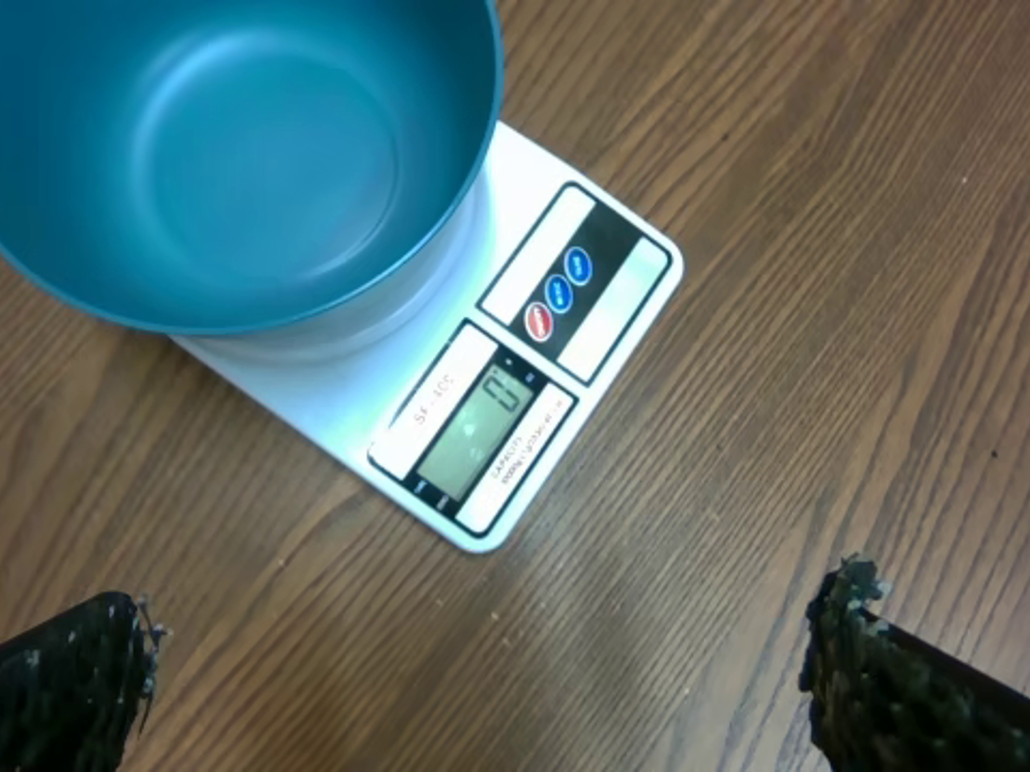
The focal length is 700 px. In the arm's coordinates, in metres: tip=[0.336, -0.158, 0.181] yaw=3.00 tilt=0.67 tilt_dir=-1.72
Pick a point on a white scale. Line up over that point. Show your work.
White scale: pixel (443, 378)
Where the gripper would land: (479, 571)
Error right in the image ≈ -0.015 m
Error up in the image ≈ 0.074 m
Image right, in the arm's axes = (cos(yaw), sin(yaw)) = (cos(3.00), sin(3.00)) = (-0.990, 0.141)
Image up, in the arm's axes = (-sin(yaw), cos(yaw)) = (-0.141, -0.990)
Move = error right * image right + error up * image up = -0.015 * (-0.990, 0.141) + 0.074 * (-0.141, -0.990) = (0.004, -0.075) m
New position = tip + move = (0.336, -0.158) + (0.004, -0.075) = (0.340, -0.233) m
Length of the move = sqrt(0.004^2 + (-0.075)^2) = 0.075 m
Lined up already (within 0.02 m)? 0.075 >= 0.02, so no
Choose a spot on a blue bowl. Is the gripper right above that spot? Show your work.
Blue bowl: pixel (213, 151)
Where the gripper would land: (479, 571)
Error right in the image ≈ -0.104 m
Error up in the image ≈ 0.158 m
Image right, in the arm's axes = (cos(yaw), sin(yaw)) = (cos(3.00), sin(3.00)) = (-0.990, 0.141)
Image up, in the arm's axes = (-sin(yaw), cos(yaw)) = (-0.141, -0.990)
Move = error right * image right + error up * image up = -0.104 * (-0.990, 0.141) + 0.158 * (-0.141, -0.990) = (0.081, -0.171) m
New position = tip + move = (0.336, -0.158) + (0.081, -0.171) = (0.417, -0.329) m
Length of the move = sqrt(0.081^2 + (-0.171)^2) = 0.189 m
Lined up (within 0.02 m)? 0.189 >= 0.02, so no
